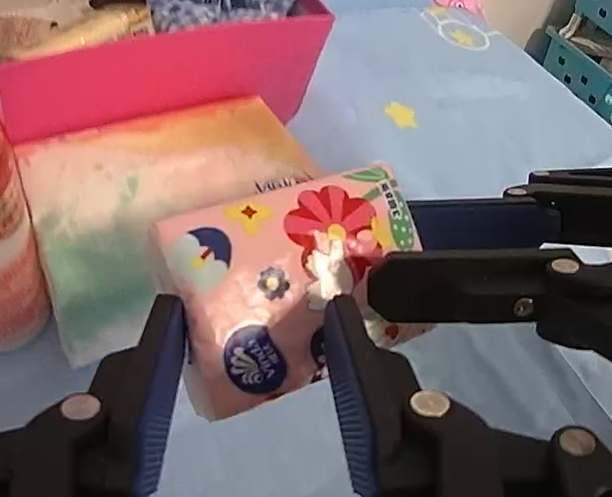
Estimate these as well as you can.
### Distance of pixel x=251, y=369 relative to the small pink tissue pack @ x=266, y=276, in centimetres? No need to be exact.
2 cm.

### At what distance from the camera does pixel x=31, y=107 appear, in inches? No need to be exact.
7 in.

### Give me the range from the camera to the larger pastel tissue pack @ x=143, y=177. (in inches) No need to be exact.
7 in.

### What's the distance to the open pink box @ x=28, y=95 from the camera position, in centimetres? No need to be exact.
17 cm.

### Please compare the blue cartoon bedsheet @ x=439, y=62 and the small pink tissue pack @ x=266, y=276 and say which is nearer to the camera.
The small pink tissue pack.

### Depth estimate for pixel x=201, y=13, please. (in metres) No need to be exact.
0.23 m.

